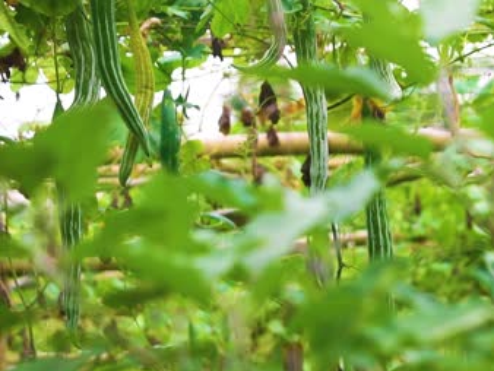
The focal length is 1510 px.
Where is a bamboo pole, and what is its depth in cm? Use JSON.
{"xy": [351, 146], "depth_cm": 360.2}
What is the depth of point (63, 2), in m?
2.255
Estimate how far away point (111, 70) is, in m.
2.223
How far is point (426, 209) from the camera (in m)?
5.288
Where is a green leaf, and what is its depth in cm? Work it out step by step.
Position in the image: (298, 221)
Edge pixels: (222, 259), (376, 178)
Size in pixels = √((376 - 222)² + (259 - 178)²) = 174 px
Physical size ≈ 15.2 cm
Distance from the camera = focal length · physical size / size in pixels = 1510 · 15.2 / 174 = 131.9 cm
